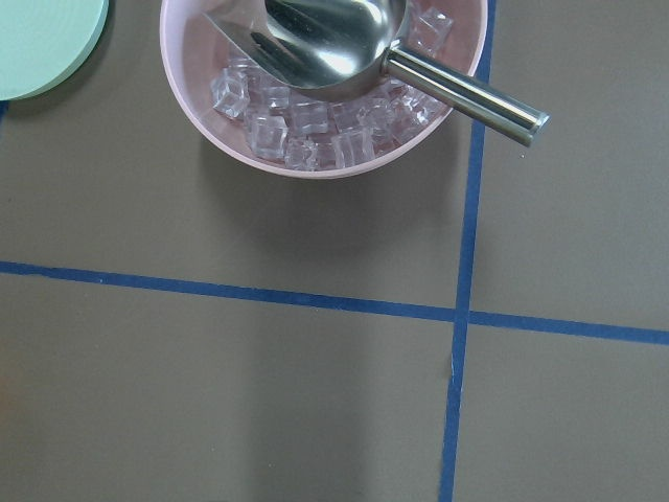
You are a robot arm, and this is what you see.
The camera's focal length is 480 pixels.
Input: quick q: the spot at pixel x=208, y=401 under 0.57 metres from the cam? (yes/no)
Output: Yes
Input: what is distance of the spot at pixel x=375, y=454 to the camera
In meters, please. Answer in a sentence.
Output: The photo places the spot at pixel x=375, y=454 at a depth of 0.363 metres.
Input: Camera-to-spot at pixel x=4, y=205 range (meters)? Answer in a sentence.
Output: The distance between the lens and the spot at pixel x=4, y=205 is 0.411 metres.
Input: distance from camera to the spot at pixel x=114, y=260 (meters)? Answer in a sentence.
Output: From the viewpoint of this photo, the spot at pixel x=114, y=260 is 0.396 metres away.
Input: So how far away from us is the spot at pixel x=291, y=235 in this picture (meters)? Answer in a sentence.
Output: From the lens, the spot at pixel x=291, y=235 is about 0.383 metres away.
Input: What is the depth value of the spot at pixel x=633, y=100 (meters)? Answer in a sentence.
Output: The camera sees the spot at pixel x=633, y=100 at a depth of 0.363 metres.
